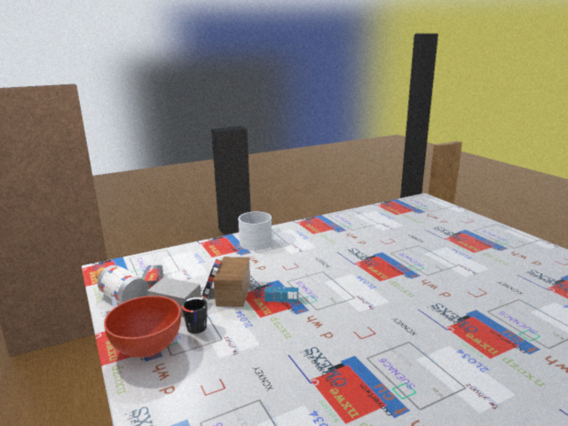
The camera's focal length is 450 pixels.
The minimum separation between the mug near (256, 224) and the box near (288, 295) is 226 millimeters.
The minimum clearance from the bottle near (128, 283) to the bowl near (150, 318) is 69 millimeters.
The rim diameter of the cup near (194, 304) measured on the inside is 41 millimeters.
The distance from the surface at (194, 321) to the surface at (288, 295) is 207 millimeters.
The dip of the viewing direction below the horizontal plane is 21 degrees.
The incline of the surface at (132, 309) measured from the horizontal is 81 degrees.
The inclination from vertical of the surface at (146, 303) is 6 degrees.
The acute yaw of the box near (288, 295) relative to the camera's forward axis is 85 degrees.
